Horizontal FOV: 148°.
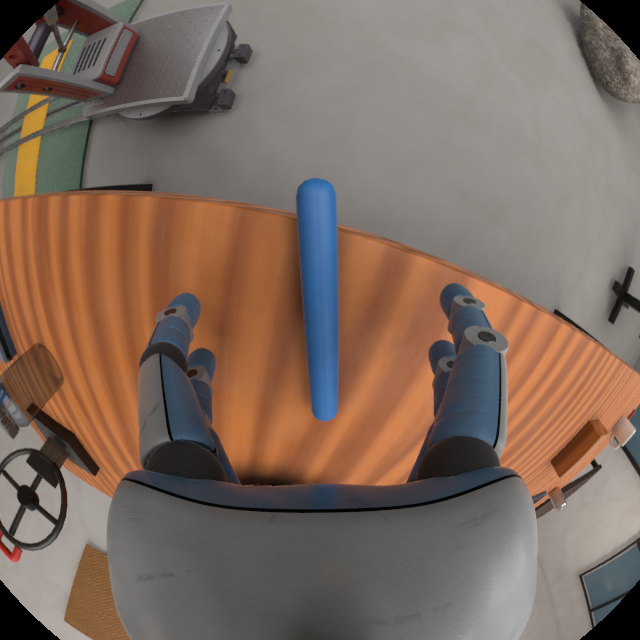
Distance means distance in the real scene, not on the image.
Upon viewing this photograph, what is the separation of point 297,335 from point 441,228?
92.7 centimetres

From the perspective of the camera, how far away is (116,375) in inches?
8.00

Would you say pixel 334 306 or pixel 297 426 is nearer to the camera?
pixel 334 306

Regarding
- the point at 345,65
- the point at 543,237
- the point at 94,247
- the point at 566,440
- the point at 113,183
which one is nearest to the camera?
the point at 94,247

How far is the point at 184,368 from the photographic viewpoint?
3.10 inches

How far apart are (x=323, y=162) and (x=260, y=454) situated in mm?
879

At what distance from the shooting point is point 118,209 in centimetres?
12.8

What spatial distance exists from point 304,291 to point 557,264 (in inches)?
60.60

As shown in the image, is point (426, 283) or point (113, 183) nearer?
point (426, 283)

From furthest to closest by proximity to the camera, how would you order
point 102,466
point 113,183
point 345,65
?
1. point 113,183
2. point 345,65
3. point 102,466

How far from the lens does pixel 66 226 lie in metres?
0.127

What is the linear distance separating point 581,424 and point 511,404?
386mm

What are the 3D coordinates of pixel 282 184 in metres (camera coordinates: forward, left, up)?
(0.796, 0.135, 0.488)

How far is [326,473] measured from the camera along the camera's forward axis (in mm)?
274

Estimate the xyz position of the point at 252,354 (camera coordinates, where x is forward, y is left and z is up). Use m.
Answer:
(0.185, 0.052, -0.027)

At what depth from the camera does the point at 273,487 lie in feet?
0.119

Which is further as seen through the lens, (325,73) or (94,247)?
(325,73)

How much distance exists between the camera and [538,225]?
812mm

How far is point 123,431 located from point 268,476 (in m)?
0.224

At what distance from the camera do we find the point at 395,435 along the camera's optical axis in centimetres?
23.6

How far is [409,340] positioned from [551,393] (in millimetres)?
268

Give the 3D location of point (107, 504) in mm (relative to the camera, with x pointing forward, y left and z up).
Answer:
(1584, 2555, -2219)

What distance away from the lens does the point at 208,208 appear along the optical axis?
0.442 ft
